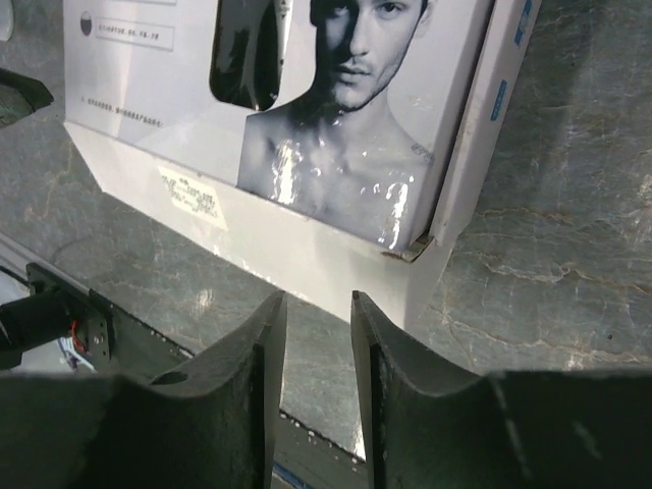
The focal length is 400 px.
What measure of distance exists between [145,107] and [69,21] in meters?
0.092

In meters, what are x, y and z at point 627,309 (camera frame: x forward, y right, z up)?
(0.181, 0.139, -0.029)

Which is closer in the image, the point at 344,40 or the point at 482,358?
the point at 344,40

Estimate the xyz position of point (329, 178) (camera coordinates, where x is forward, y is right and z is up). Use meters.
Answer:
(0.161, 0.002, 0.027)

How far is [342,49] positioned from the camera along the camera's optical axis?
0.149 meters

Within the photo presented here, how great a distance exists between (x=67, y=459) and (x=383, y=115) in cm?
13.7

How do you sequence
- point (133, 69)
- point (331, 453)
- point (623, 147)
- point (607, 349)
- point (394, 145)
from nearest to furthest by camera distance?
point (394, 145) → point (623, 147) → point (607, 349) → point (133, 69) → point (331, 453)

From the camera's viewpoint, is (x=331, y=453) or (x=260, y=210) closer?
(x=260, y=210)

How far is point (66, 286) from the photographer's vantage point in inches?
19.68

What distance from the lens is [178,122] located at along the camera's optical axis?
20.7cm

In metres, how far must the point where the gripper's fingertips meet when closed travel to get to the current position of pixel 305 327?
0.152

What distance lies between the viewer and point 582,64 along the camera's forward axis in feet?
0.553

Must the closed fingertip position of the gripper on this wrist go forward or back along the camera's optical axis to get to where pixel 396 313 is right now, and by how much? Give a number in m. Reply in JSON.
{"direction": "forward", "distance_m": 0.021}

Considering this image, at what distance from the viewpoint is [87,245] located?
0.455 metres

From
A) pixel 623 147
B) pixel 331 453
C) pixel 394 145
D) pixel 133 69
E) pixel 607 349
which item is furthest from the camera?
pixel 331 453

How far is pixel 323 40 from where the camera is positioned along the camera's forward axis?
0.152 m

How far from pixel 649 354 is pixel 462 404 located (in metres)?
0.194

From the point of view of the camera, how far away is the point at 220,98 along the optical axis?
18.7cm

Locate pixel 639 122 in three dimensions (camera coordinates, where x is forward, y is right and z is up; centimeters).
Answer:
(16.3, 13.0, 5.1)

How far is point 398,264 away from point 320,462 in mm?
241

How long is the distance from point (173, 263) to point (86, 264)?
173 millimetres

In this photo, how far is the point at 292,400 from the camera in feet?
1.058

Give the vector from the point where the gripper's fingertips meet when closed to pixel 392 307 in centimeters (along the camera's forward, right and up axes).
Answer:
(2.0, 3.1, -0.5)

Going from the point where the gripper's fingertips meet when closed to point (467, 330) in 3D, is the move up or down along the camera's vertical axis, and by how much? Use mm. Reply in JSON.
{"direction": "down", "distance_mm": 28}

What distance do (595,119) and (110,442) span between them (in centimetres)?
20.5

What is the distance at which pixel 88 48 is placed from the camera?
24.2cm

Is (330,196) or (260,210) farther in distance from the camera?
(260,210)
